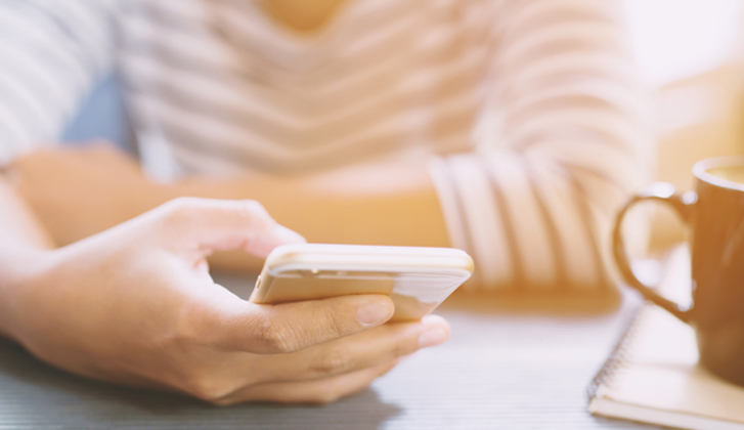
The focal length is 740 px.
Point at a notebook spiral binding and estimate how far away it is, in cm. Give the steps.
Location: (616, 354)
Edge pixels: (588, 400), (647, 303)
Span in the image = √((647 − 588)² + (400 − 303)²) = 114 px
True span ≈ 5.0 cm
Distance from the camera = focal length × true span / span in the image = 740 × 5.0 / 114 = 32.5 cm
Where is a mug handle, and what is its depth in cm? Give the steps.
Location: (619, 242)
Edge pixels: (647, 299), (657, 182)
Span in the image = √((657 − 647)² + (299 − 182)²) = 117 px
True span ≈ 5.3 cm
Distance from the camera = focal length × true span / span in the image = 740 × 5.3 / 117 = 33.5 cm
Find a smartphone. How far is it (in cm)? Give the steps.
Location: (364, 274)
Edge pixels: (262, 274), (469, 276)
Span in the image = √((469 − 262)² + (276 − 274)²) = 207 px
True span ≈ 6.6 cm
Distance from the camera = focal length × true span / span in the image = 740 × 6.6 / 207 = 23.6 cm
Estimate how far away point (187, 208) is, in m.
0.29
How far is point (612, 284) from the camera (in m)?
0.44
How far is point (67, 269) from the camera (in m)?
0.30
